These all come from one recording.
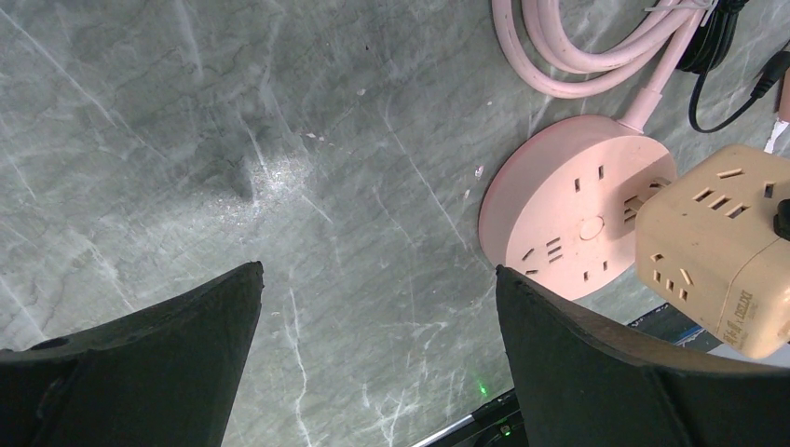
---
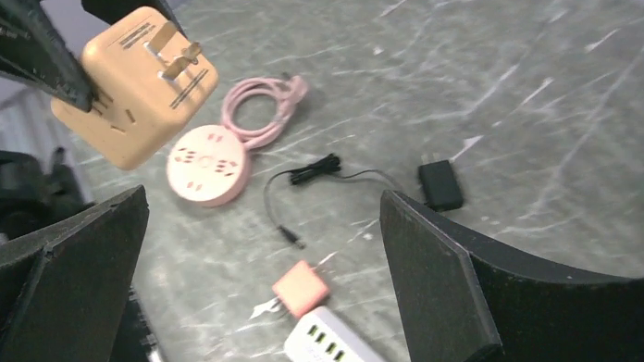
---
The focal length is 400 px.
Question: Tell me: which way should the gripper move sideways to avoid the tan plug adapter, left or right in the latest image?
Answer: right

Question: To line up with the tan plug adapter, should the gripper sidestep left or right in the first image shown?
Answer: right

